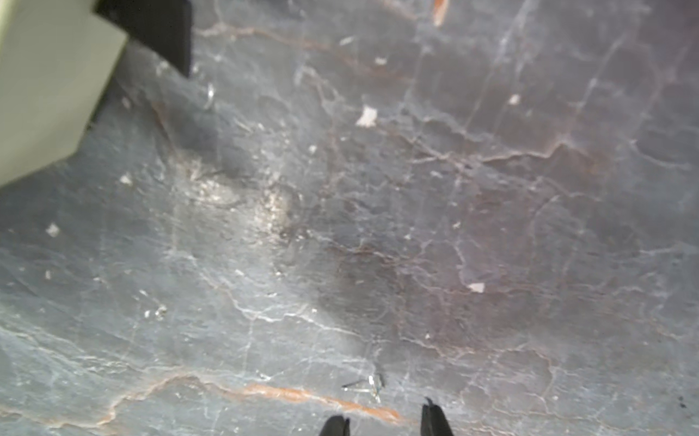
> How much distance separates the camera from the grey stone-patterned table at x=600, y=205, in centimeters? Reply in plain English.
The estimated depth of the grey stone-patterned table at x=600, y=205 from the camera is 8.7cm.
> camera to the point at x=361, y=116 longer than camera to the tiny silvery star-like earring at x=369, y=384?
no
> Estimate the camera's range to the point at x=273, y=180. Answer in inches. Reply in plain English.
From the lens, the point at x=273, y=180 is about 3.5in away.
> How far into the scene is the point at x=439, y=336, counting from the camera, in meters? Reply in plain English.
The point at x=439, y=336 lies at roughly 0.107m from the camera.
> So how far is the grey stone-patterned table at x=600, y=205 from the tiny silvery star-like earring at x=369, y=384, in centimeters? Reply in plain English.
The vector from the grey stone-patterned table at x=600, y=205 to the tiny silvery star-like earring at x=369, y=384 has a length of 8.3cm.
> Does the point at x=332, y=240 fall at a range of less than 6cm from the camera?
no
